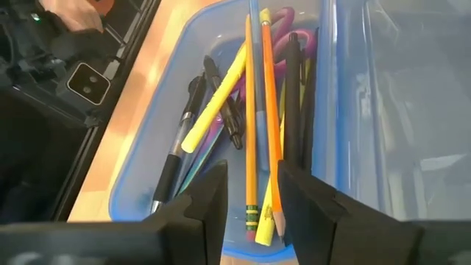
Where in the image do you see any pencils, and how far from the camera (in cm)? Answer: (251,126), 15.7 centimetres
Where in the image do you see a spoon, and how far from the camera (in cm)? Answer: I'd need a view that shows the spoon, and this one doesn't.
